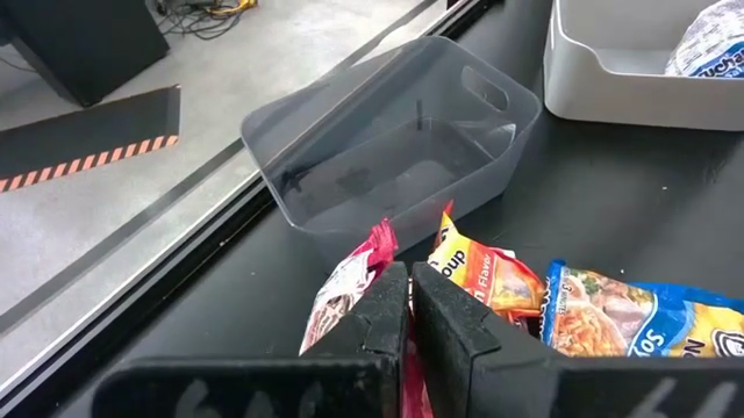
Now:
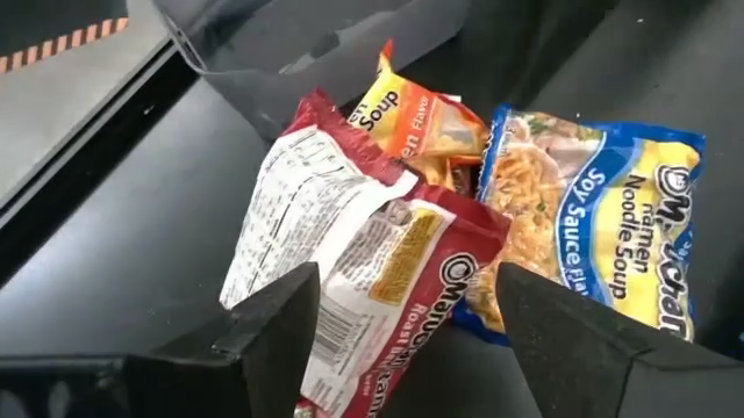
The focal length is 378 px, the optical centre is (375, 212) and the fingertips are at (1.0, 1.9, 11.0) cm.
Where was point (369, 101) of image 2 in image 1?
[439, 259]
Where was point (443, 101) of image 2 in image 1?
[502, 258]
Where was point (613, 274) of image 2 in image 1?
out of view
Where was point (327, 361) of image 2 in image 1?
out of view
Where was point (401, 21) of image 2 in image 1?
[462, 187]
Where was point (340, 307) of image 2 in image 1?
out of view
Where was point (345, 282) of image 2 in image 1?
out of view
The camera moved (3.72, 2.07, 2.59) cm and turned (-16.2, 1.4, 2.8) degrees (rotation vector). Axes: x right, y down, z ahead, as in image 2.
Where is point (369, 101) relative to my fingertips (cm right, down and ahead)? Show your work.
In image 1: (439, 259)
Lens distortion: small
Corrected for the turn = (439, 259) rotated by (16.2, -1.4, -2.8) degrees = (429, 148)
Disparity in x = 429 − 369 = 60 px
Pixels from centre = 429 − 375 = 54 px
Depth = (focal length × move right − pixels from centre × move ahead) ÷ disparity = (378 × 3.72 − 54 × 2.59) ÷ 60 = (1406.16 − 139.86) ÷ 60 = 1266.3 ÷ 60 = 21.1 cm
Right of the camera = (x − centre x) × depth ÷ focal length = (369 − 375) × 21.1 ÷ 378 = -0.3 cm
Down from the camera = (y − centre y) × depth ÷ focal length = (101 − 212) × 21.1 ÷ 378 = -6.2 cm
Offset = (right, down, depth) − fingertips = (-0.3, -6.2, 21.1) − (1.0, 1.9, 11.0) = (-1.3, -8.1, 10.1) cm
Would the fingertips close on that exact spot? no
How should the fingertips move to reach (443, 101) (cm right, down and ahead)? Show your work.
In image 1: (502, 258)
Lens distortion: small
Corrected for the turn = (502, 258) rotated by (16.2, -1.4, -2.8) degrees = (492, 144)
Disparity in x = 492 − 443 = 49 px
Pixels from centre = 492 − 375 = 117 px
Depth = (focal length × move right − pixels from centre × move ahead) ÷ disparity = (378 × 3.72 − 117 × 2.59) ÷ 49 = (1406.16 − 303.03) ÷ 49 = 1103.13 ÷ 49 = 22.5 cm
Right of the camera = (x − centre x) × depth ÷ focal length = (443 − 375) × 22.5 ÷ 378 = 4.0 cm
Down from the camera = (y − centre y) × depth ÷ focal length = (101 − 212) × 22.5 ÷ 378 = -6.6 cm
Offset = (right, down, depth) − fingertips = (4.0, -6.6, 22.5) − (1.0, 1.9, 11.0) = (3.0, -8.5, 11.5) cm
Would the fingertips close on that exact spot? no
